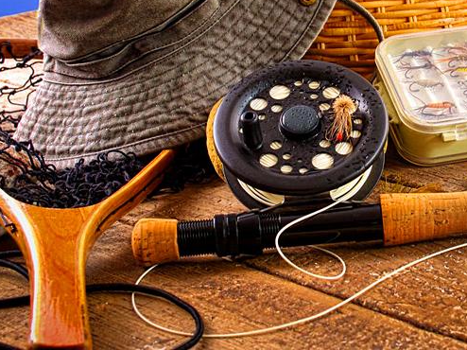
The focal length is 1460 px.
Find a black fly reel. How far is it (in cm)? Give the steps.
Pixel: (300, 135)
Edge pixels: (209, 143), (387, 126)
Size in pixels = sqrt((387 - 209)^2 + (143 - 126)^2) = 179 px
Physical size ≈ 9.5 cm
Distance from the camera = focal length * physical size / size in pixels = 1460 * 9.5 / 179 = 77.5 cm
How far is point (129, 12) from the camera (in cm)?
83.3
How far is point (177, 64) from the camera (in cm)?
84.5
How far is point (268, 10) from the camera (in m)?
0.862
